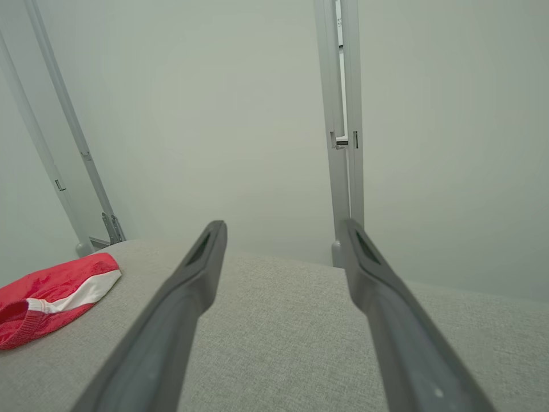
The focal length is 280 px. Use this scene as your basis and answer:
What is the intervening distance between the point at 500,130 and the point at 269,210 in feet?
1.70

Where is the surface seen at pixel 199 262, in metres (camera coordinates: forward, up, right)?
(0.088, -0.018, -0.023)

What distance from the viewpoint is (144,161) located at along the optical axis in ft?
3.15

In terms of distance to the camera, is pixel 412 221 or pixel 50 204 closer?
pixel 412 221

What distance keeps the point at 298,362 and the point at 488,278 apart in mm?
503

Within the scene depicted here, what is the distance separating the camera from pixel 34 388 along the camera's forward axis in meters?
0.27

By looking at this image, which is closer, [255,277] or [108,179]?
[255,277]

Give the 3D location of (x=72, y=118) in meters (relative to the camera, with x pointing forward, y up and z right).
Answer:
(1.061, 0.335, -0.776)

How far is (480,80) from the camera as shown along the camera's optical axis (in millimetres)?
445

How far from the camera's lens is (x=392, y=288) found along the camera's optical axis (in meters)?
0.08

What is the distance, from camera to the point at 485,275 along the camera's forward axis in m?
0.56

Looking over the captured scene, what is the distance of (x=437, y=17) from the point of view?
1.447ft

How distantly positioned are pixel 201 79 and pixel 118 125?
1.419ft

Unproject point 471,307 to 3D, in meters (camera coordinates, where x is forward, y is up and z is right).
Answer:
(0.298, -0.108, 0.210)

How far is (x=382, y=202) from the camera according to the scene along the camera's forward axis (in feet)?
1.99

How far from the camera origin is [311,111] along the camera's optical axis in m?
0.61

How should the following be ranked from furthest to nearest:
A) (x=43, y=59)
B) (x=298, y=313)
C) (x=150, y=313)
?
(x=43, y=59)
(x=298, y=313)
(x=150, y=313)

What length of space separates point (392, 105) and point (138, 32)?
702 mm

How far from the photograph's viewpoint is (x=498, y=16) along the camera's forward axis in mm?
403

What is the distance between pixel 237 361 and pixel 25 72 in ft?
3.56

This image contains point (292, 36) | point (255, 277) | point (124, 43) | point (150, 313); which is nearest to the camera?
point (150, 313)

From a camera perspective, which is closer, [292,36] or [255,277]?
[255,277]

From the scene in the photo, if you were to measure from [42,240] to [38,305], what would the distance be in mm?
658
